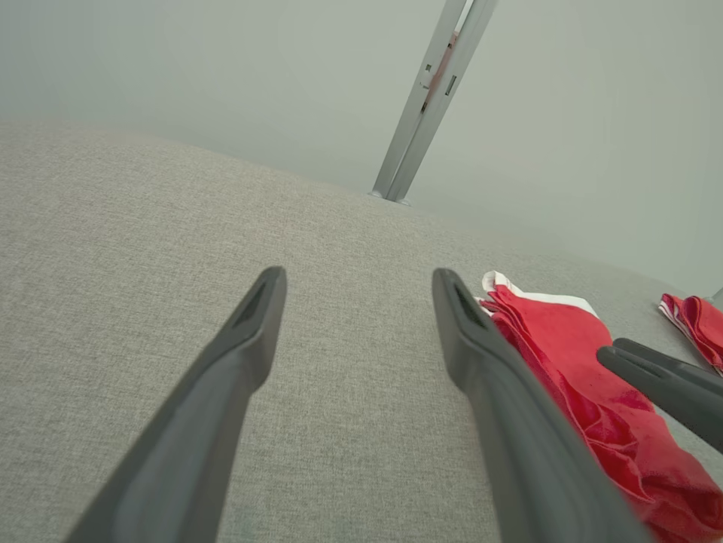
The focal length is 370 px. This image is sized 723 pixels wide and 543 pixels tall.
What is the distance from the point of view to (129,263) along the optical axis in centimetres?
24.8

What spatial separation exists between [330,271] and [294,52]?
496 millimetres

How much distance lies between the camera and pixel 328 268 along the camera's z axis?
0.314 meters

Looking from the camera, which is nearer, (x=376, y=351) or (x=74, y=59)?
(x=376, y=351)

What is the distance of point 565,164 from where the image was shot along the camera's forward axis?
2.544 feet

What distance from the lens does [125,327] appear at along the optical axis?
0.699 ft

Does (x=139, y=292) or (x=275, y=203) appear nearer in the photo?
(x=139, y=292)

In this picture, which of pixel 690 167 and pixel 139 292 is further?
pixel 690 167

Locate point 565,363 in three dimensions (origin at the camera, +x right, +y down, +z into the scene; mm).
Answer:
(140, 63, 258)

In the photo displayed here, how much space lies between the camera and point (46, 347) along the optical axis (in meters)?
0.190

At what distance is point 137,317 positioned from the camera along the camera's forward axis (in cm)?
22.1

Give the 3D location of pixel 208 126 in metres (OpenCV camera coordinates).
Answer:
(-0.297, -0.282, 0.688)

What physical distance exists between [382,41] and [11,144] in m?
0.547

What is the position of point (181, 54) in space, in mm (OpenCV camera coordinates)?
(-314, -379, 607)

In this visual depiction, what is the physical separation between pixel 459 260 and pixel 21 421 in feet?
1.203

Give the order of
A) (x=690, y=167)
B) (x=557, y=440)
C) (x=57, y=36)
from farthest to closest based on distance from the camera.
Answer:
(x=690, y=167), (x=57, y=36), (x=557, y=440)

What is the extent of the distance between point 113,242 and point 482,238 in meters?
0.401

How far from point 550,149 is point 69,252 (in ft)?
2.673

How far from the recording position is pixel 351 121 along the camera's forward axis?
0.697 metres

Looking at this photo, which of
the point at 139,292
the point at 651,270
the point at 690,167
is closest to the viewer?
the point at 139,292

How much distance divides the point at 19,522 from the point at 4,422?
0.151 feet

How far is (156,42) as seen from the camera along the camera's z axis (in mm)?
593

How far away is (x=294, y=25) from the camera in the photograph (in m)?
0.591
